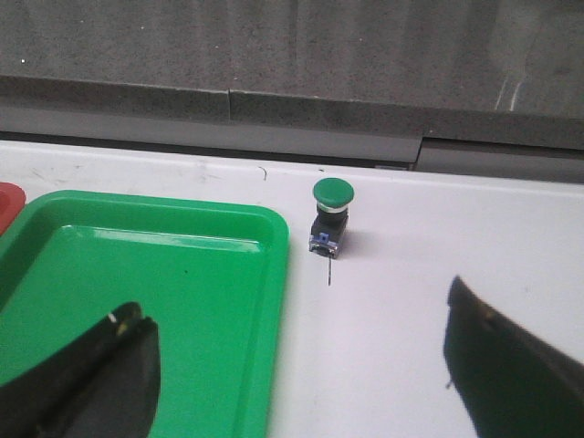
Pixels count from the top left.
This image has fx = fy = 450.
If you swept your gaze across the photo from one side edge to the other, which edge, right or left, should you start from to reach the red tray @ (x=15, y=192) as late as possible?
right

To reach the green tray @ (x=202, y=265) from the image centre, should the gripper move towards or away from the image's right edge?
away from

